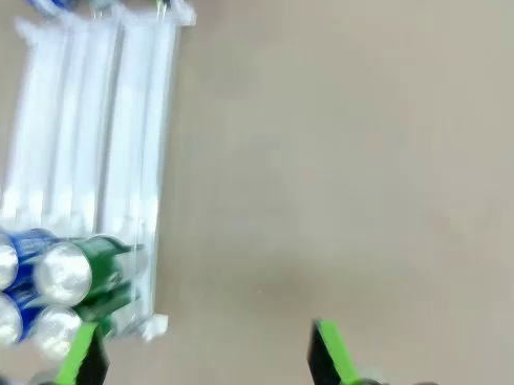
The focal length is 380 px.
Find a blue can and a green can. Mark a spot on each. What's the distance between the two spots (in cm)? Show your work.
Blue can: at (8, 255), depth ~ 30.1 cm
Green can: at (81, 269), depth ~ 28.6 cm
Offset in the image plane ~ 7.7 cm
Depth offset = 30.1 - 28.6 = 1.5 cm
Straight-line distance = sqrt(offset in the image plane**2 + depth offset**2) = sqrt(7.7**2 + 1.5**2) = 7.8 cm
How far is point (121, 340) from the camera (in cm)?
43.0
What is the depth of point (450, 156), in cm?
36.2
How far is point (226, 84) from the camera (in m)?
0.408
